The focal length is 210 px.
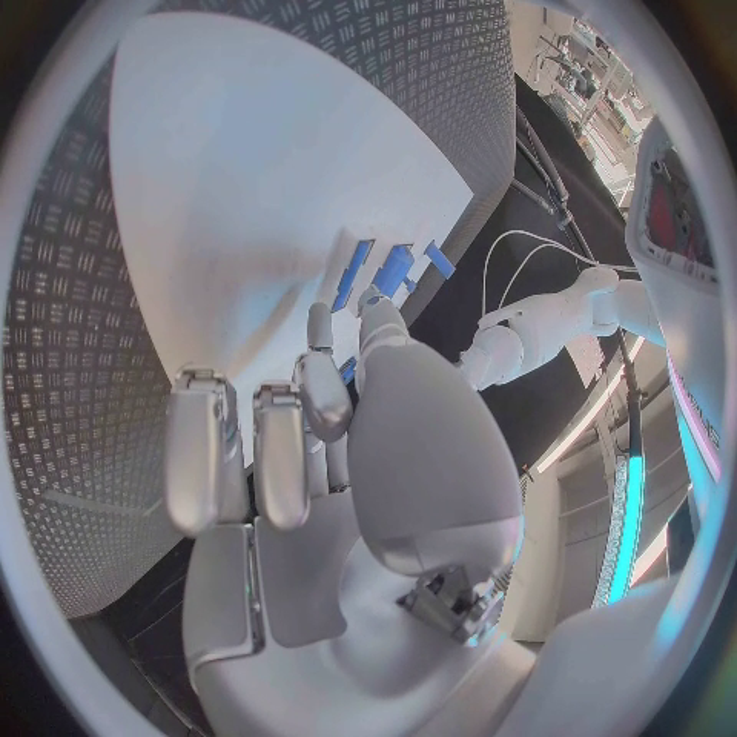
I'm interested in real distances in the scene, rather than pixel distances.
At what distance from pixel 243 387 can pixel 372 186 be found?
5.86 inches

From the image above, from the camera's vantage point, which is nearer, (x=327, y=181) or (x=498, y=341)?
(x=327, y=181)

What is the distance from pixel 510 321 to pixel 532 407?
2.857 feet

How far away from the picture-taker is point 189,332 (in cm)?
7.8

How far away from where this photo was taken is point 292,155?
0.06 m

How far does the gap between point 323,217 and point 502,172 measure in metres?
0.43

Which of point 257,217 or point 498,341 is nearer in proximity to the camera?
point 257,217

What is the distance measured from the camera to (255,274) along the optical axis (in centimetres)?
9.1

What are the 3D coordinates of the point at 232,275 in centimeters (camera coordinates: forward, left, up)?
(8.0, 5.8, 3.3)

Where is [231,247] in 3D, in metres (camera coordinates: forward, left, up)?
(0.070, 0.053, 0.040)

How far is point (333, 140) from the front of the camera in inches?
2.70

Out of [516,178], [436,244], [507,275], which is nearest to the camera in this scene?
[436,244]

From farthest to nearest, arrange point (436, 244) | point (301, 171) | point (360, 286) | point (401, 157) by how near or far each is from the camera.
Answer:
point (436, 244)
point (360, 286)
point (401, 157)
point (301, 171)

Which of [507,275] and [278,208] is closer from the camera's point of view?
[278,208]

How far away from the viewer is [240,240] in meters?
0.07

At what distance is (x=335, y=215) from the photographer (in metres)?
0.10

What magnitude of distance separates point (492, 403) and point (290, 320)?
112.5 centimetres

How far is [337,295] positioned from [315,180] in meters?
0.09

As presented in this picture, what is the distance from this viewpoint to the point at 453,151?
13.8cm

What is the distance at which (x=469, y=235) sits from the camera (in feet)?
1.54

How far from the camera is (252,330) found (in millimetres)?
117

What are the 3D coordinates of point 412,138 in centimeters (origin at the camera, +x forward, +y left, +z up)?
(9.7, -3.1, 11.4)
